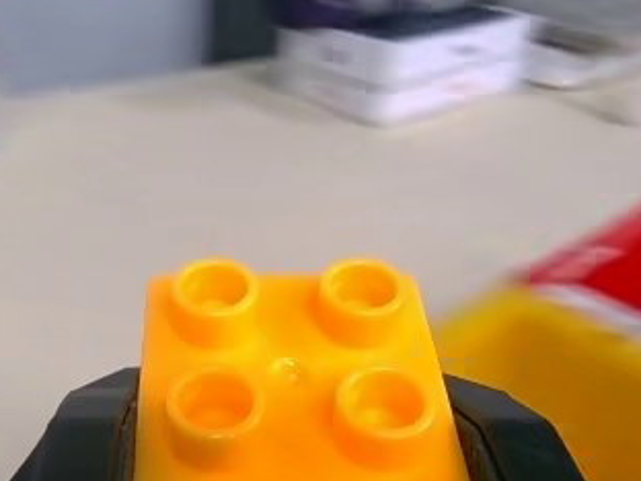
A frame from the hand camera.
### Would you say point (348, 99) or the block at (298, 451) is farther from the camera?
point (348, 99)

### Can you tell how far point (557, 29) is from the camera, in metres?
0.678

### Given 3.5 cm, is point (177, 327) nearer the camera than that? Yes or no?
No.

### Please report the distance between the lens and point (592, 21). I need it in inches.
27.2

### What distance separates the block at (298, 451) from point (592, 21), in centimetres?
67.8

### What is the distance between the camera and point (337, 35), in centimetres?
57.8

